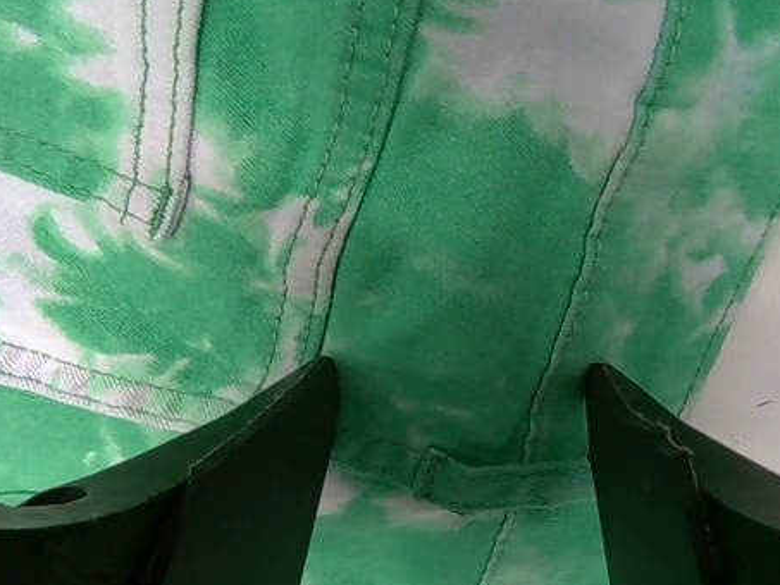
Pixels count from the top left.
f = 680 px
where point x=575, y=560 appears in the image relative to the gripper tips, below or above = below
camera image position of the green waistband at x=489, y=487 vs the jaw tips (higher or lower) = lower
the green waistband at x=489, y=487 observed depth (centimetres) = 15
